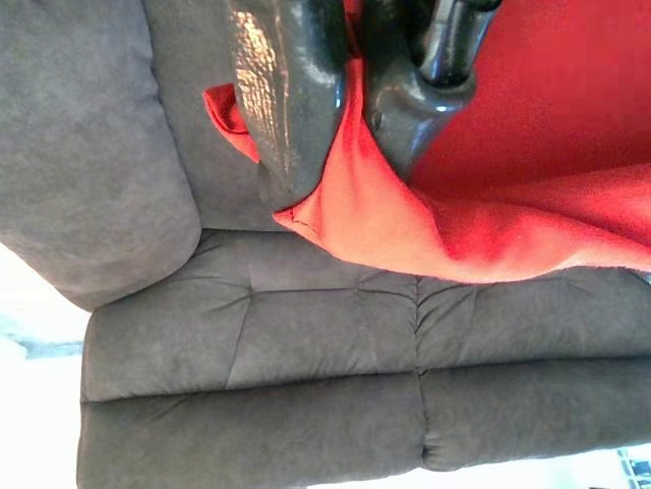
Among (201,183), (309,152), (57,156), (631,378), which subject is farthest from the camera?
(631,378)

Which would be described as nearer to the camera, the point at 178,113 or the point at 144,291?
the point at 178,113

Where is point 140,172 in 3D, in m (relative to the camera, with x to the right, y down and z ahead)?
(-0.249, -0.093, 0.530)

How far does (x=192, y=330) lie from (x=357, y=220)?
79.8 centimetres

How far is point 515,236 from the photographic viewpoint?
0.075 m

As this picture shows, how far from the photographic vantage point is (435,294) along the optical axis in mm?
938

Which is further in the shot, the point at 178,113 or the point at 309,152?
the point at 178,113

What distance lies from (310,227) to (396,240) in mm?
16

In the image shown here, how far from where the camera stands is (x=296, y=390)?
0.835 meters

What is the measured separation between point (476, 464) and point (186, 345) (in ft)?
2.239

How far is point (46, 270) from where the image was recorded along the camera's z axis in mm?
651

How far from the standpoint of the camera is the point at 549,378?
36.39 inches

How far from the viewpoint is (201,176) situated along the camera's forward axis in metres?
0.651

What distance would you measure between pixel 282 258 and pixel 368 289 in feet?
0.680

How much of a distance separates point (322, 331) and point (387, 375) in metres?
0.182

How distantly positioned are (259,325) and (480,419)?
0.523 meters

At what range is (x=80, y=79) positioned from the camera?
38.3 centimetres

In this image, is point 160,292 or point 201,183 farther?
point 160,292

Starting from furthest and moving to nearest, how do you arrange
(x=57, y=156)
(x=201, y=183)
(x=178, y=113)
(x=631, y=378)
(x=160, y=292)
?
(x=631, y=378), (x=160, y=292), (x=201, y=183), (x=178, y=113), (x=57, y=156)

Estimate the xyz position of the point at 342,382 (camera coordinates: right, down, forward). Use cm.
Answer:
(3.1, 30.0, 86.2)

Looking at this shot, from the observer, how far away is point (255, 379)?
826 millimetres

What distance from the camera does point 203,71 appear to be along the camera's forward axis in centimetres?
48.1

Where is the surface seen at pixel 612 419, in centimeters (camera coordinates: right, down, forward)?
(65.7, 40.6, 91.8)
